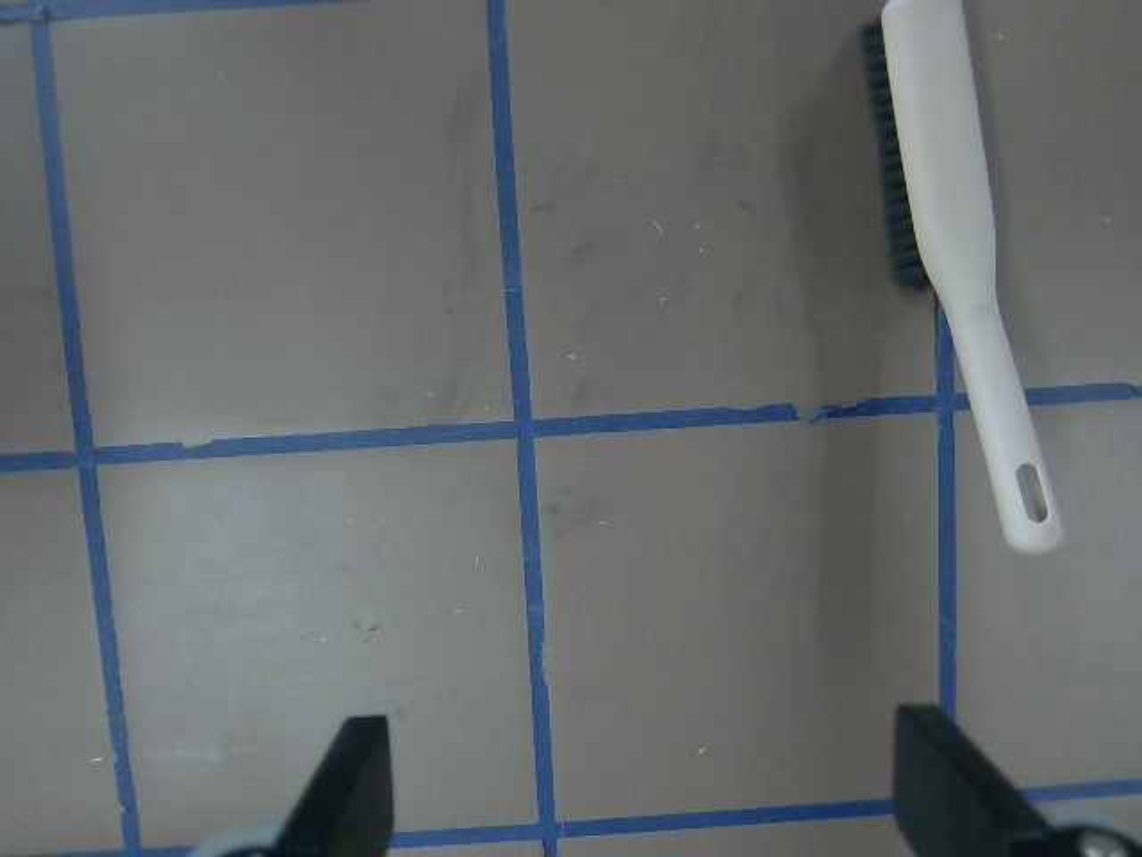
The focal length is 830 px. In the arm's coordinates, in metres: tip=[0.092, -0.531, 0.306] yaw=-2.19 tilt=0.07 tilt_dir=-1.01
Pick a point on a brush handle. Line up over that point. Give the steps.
Brush handle: pixel (1021, 482)
Going straight down, the gripper lands at: (587, 512)
Offset right in the picture ≈ 0.203 m
Offset up in the picture ≈ 0.020 m
Picture right, in the arm's axes = (cos(yaw), sin(yaw)) = (cos(-2.19), sin(-2.19)) = (-0.580, -0.814)
Picture up, in the arm's axes = (-sin(yaw), cos(yaw)) = (0.814, -0.580)
Move = offset right × picture right + offset up × picture up = 0.203 × (-0.580, -0.814) + 0.020 × (0.814, -0.580) = (-0.101, -0.177) m
Goal = tip + move = (0.092, -0.531) + (-0.101, -0.177) = (-0.009, -0.708) m
Distance to move = √((-0.101)² + (-0.177)²) = 0.204 m
Lined up before moving (within 0.02 m)? 0.204 ≥ 0.02, so no
